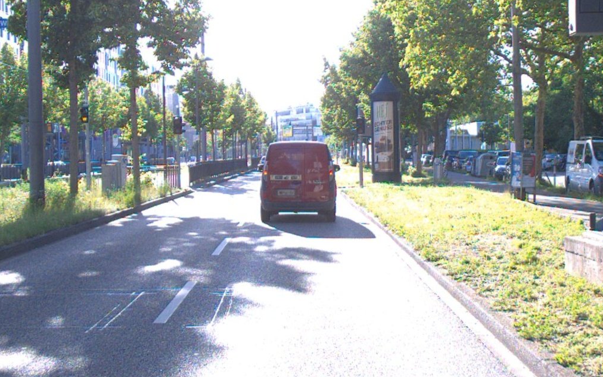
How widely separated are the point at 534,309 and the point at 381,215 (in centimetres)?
1353

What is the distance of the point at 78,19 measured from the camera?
24475 millimetres

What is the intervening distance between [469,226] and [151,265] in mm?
6288

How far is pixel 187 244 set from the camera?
646 inches

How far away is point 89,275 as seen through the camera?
40.3 feet

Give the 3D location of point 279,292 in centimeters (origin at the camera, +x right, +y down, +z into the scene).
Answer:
(-24, 110, 1075)

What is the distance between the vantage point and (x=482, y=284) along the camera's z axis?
1045 centimetres

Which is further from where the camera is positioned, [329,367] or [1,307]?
[1,307]

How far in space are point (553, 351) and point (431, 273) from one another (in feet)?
18.1

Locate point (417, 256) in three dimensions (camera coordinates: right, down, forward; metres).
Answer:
(1.72, 0.96, 14.31)

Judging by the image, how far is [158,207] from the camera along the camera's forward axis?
1116 inches

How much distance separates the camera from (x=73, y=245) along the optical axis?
16.5 meters

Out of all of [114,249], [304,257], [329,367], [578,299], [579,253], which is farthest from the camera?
[114,249]

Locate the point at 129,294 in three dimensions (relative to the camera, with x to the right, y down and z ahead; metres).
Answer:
(-1.87, 1.10, 10.54)

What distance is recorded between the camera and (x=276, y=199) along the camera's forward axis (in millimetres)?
21203

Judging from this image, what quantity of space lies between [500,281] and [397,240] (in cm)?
658

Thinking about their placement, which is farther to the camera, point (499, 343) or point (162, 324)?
point (162, 324)

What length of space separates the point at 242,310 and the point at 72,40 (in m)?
16.6

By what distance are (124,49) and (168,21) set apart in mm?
2177

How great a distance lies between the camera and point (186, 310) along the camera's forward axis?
9495 mm

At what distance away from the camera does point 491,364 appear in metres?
7.11

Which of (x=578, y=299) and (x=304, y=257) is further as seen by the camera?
(x=304, y=257)

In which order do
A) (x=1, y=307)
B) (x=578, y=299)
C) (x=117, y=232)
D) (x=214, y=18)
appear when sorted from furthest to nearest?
(x=214, y=18)
(x=117, y=232)
(x=1, y=307)
(x=578, y=299)
